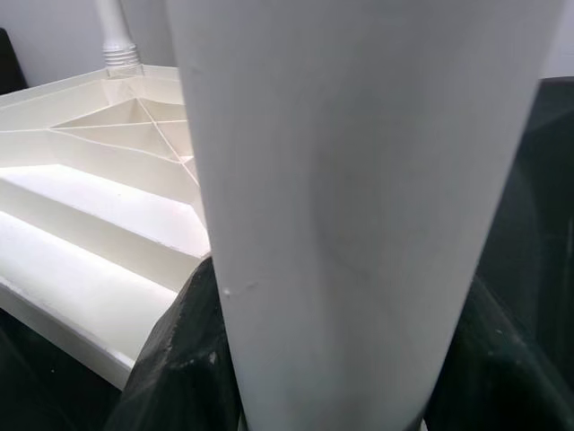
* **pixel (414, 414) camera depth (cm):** 6
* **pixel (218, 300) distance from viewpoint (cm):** 6
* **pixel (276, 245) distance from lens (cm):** 5
